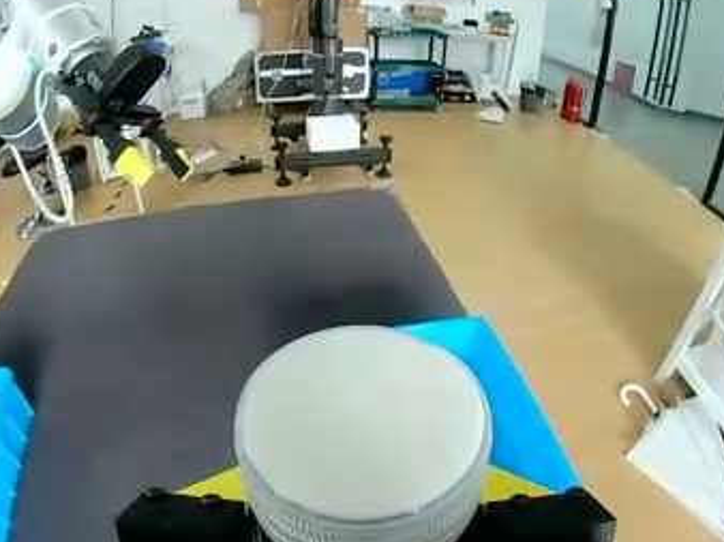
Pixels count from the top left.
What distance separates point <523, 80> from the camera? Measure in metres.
4.5 metres.
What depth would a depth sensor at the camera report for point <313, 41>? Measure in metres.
2.3 metres.
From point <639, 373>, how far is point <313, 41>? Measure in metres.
2.3 metres.
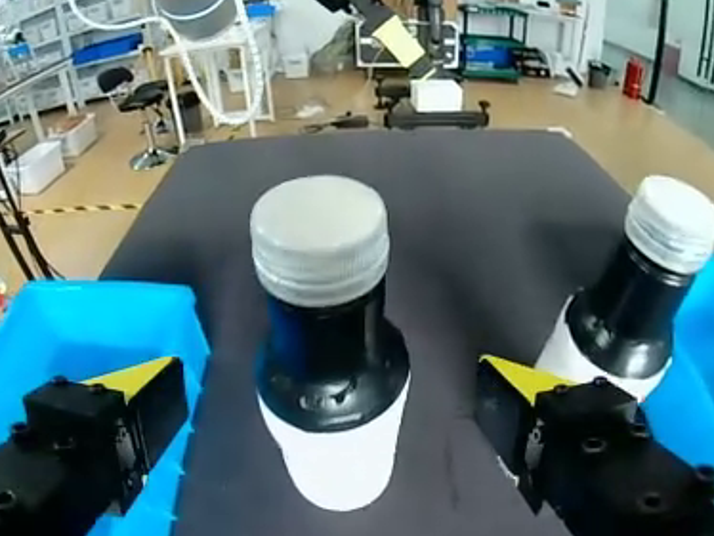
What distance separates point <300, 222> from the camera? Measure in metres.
0.1 metres.
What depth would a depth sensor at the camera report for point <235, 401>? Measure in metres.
0.3 metres.
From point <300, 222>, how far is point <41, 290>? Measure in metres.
0.3 metres.
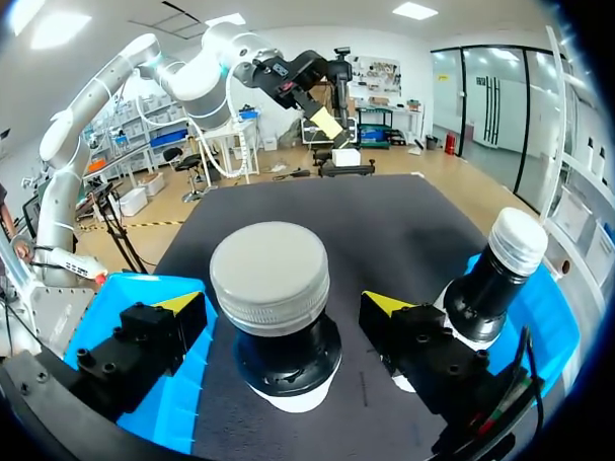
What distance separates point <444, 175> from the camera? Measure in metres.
2.5 metres.
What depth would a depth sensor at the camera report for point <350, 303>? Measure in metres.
0.3 metres.
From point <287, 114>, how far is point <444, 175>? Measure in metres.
2.9 metres.
